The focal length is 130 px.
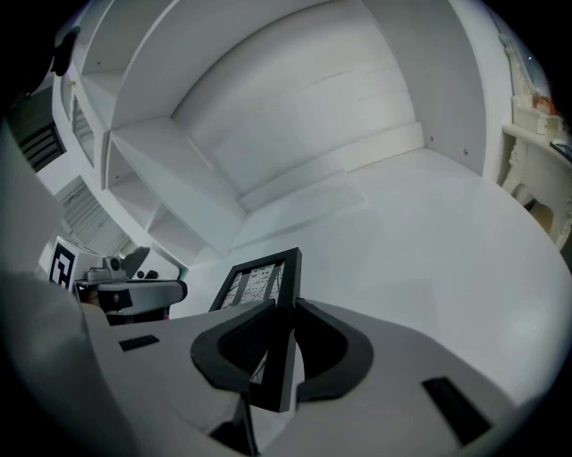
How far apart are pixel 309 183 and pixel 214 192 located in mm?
331

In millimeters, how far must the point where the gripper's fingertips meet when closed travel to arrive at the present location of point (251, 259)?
245

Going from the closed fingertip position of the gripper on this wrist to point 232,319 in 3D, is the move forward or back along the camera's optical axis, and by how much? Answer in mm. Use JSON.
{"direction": "back", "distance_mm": 38}

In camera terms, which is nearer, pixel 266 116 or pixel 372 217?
pixel 372 217

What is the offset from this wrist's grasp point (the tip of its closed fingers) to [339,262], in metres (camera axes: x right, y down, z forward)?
(0.090, -0.005, 0.098)

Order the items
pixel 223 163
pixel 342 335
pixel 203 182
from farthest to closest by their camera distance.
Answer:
1. pixel 223 163
2. pixel 203 182
3. pixel 342 335

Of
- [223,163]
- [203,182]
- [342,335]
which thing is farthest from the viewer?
[223,163]

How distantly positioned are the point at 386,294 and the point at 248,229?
1.318ft

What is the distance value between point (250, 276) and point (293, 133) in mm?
410

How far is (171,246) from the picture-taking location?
17.79 inches

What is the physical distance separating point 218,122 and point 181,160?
0.554 feet

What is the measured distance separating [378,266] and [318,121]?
40.0 cm

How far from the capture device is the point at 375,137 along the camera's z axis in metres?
0.31

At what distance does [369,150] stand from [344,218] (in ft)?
0.87

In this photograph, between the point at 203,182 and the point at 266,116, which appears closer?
the point at 266,116

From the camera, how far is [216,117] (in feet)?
1.07

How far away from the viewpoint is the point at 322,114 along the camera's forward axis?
1.000ft

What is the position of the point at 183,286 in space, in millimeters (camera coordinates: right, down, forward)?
(-119, 62, 128)

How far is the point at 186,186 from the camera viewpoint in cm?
33.4

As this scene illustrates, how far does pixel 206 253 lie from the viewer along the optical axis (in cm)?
51.0

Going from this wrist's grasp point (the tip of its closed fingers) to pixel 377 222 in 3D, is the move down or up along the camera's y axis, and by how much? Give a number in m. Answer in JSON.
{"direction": "up", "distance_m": 0.071}

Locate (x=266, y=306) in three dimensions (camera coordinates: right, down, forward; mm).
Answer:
(-16, 57, 95)

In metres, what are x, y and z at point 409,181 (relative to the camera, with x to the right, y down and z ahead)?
(0.270, -0.113, 0.226)

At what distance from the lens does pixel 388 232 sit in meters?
0.19

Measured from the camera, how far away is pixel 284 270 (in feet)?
0.45

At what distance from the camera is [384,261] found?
0.17 m
